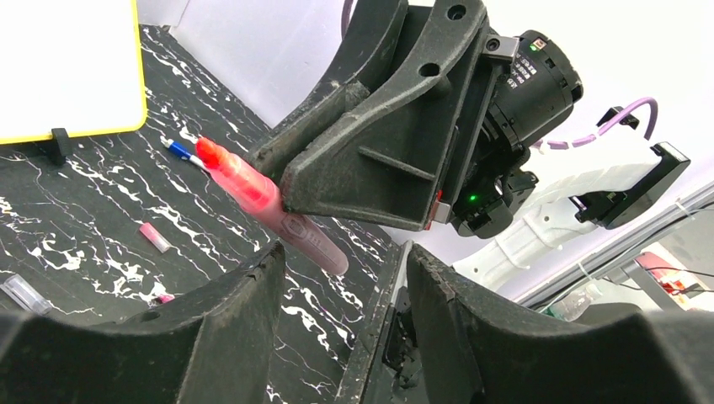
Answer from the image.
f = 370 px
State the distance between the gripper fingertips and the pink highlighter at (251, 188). About 67 mm
